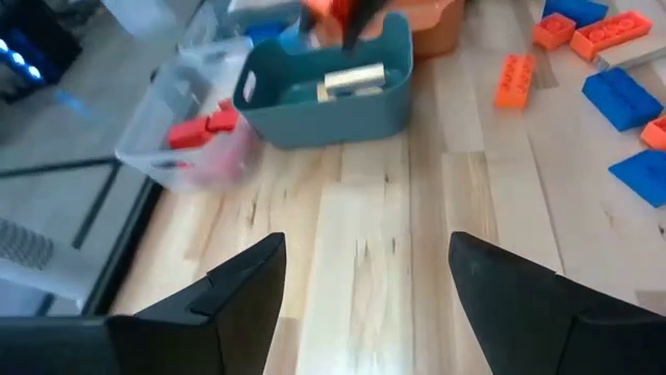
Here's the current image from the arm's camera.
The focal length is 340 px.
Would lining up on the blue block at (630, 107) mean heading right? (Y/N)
Y

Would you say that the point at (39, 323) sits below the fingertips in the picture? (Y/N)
Y

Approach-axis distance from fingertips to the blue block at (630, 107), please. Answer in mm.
228

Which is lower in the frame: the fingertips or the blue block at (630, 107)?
the fingertips

